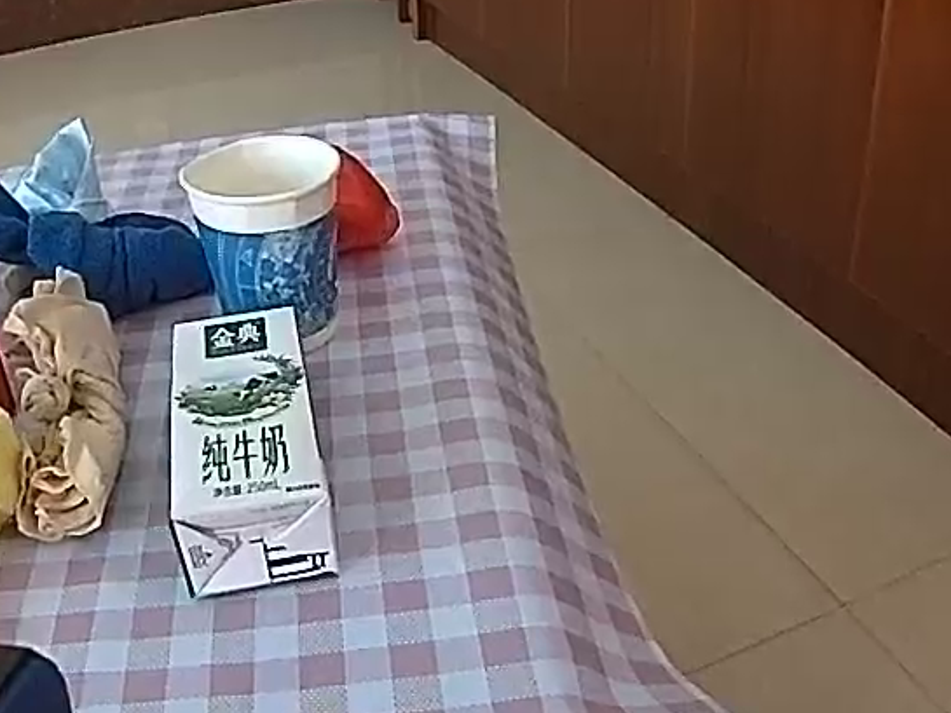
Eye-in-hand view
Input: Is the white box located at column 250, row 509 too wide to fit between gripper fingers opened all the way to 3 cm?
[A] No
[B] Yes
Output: [B]
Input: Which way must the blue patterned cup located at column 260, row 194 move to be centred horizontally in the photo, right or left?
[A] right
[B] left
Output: [A]
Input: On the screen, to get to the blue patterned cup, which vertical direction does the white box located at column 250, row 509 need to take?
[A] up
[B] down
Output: [A]
